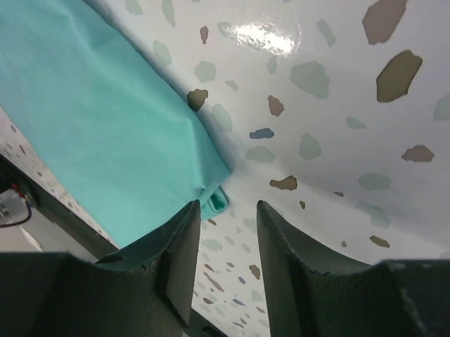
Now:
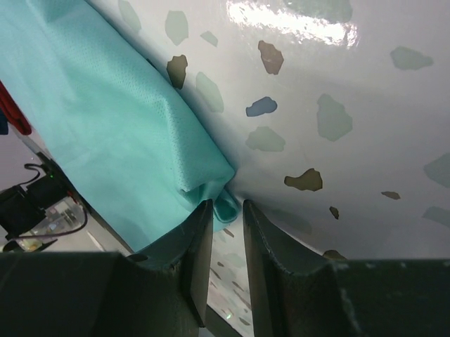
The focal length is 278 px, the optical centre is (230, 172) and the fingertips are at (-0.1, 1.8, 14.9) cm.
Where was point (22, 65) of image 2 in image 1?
[27, 68]
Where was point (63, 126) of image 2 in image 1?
[62, 125]
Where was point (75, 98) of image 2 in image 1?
[91, 105]
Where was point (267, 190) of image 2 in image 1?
[254, 188]
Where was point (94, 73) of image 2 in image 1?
[128, 92]
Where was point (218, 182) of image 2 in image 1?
[218, 182]
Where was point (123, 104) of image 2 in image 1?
[144, 117]
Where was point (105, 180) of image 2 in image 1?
[97, 174]
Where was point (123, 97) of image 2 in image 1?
[149, 113]
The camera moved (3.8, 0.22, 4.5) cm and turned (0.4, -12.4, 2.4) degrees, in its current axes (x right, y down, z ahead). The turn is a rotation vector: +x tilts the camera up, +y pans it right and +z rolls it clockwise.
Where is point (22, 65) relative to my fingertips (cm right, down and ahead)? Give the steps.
Same point in image 1: (27, 68)
Lens distortion: small
With the camera's turn undone = (27, 68) rotated by (-0.4, 12.4, -2.4) degrees = (105, 89)
Parallax in x = 105 − 22 = 83 px
Pixels from centre = 105 − 230 = -125 px
Depth = (focal length × move right − pixels from centre × move ahead) / parallax = (278 × 3.8 − (-125) × 4.5) / 83 = (1056.4 − (-562.5)) / 83 = 1618.9 / 83 = 19.5 cm
Right of the camera ≈ -14.9 cm
Down from the camera ≈ -7.7 cm
From the fingertips = (right, down, depth) − fingertips = (-14.9, -7.7, 19.5) − (-0.1, 1.8, 14.9) = (-14.8, -9.5, 4.6) cm
Would closing now pinch that exact spot? no
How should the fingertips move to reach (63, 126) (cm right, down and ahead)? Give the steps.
Same point in image 1: (62, 125)
Lens distortion: small
With the camera's turn undone = (62, 125) rotated by (-0.4, 12.4, -2.4) degrees = (134, 137)
Parallax in x = 134 − 63 = 71 px
Pixels from centre = 134 − 230 = -96 px
Depth = (focal length × move right − pixels from centre × move ahead) / parallax = (278 × 3.8 − (-96) × 4.5) / 71 = (1056.4 − (-432)) / 71 = 1488.4 / 71 = 21.0 cm
Right of the camera ≈ -12.8 cm
Down from the camera ≈ -3.5 cm
From the fingertips = (right, down, depth) − fingertips = (-12.8, -3.5, 21.0) − (-0.1, 1.8, 14.9) = (-12.7, -5.3, 6.1) cm
Would closing now pinch that exact spot? no
